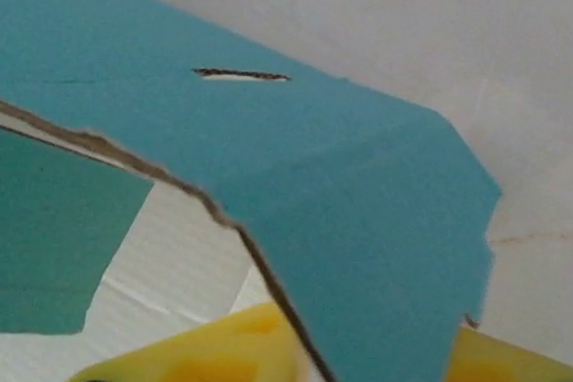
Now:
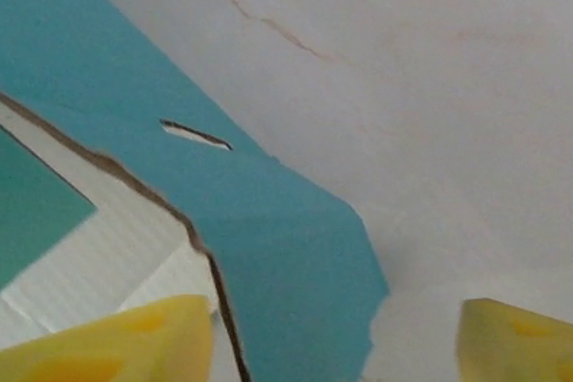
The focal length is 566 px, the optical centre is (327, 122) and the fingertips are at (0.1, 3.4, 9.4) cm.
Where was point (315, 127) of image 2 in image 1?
[370, 16]
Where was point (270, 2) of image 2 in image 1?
out of view
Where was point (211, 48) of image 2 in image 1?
out of view
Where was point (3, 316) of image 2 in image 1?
[126, 305]
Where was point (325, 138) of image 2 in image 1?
[384, 23]
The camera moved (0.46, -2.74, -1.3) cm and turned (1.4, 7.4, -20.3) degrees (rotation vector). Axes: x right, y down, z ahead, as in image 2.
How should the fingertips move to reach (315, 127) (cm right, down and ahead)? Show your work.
Same point in image 1: (370, 16)
Lens distortion: small
With the camera's turn undone = (370, 16) rotated by (-1.4, -7.4, 20.3) degrees = (330, 39)
Parallax in y = 39 - 127 = -88 px
Pixels from centre = 39 - 122 = -83 px
Depth = (focal length * move down - pixels from centre * move ahead) / parallax = (566 * (-2.74) - (-83) * (-1.3)) / (-88) = (-1550.84 - 107.9) / (-88) = -1658.74 / (-88) = 18.8 cm
Right of the camera = (x - centre x) * depth / focal length = (315 - 327) * 18.8 / 566 = -0.4 cm
Down from the camera = (y - centre y) * depth / focal length = (127 - 122) * 18.8 / 566 = 0.2 cm
Offset = (right, down, depth) - fingertips = (-0.4, 0.2, 18.8) - (0.1, 3.4, 9.4) = (-0.5, -3.2, 9.4) cm
Would the fingertips close on that exact spot? no
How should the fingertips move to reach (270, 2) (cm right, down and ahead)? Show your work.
Same point in image 1: out of view, so can't triangulate
Estimated depth ~ 20.2 cm
Right of the camera = (x - centre x) * depth / focal length = (270 - 327) * 20.2 / 566 = -2.0 cm
Down from the camera = (y - centre y) * depth / focal length = (2 - 122) * 20.2 / 566 = -4.3 cm
Offset = (right, down, depth) - fingertips = (-2.0, -4.3, 20.2) - (0.1, 3.4, 9.4) = (-2.1, -7.7, 10.8) cm
Would the fingertips close on that exact spot? no
